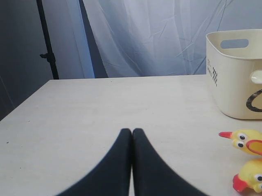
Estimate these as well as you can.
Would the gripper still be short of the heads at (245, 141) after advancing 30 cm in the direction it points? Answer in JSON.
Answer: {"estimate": false}
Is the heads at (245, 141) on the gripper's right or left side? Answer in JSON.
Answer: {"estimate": "right"}
